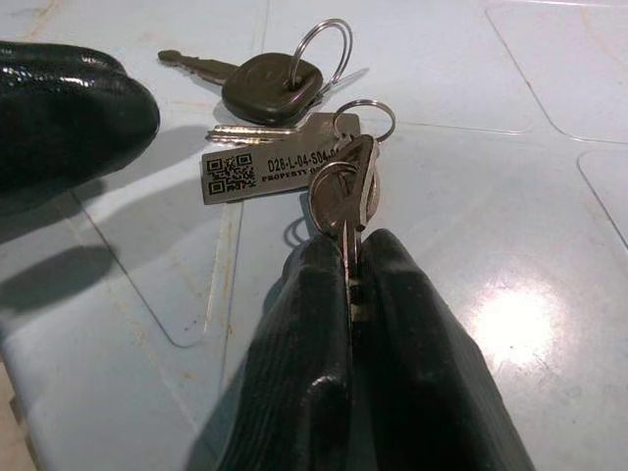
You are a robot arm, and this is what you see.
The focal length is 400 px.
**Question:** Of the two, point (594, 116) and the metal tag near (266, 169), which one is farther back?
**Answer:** point (594, 116)

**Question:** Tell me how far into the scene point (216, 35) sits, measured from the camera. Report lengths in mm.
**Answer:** 175 mm

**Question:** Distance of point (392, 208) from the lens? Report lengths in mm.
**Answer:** 117 mm

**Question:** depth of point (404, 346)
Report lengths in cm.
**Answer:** 6.5 cm

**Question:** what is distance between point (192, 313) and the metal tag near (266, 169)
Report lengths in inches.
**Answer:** 1.9 in

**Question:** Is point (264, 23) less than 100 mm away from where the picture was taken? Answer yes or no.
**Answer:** no

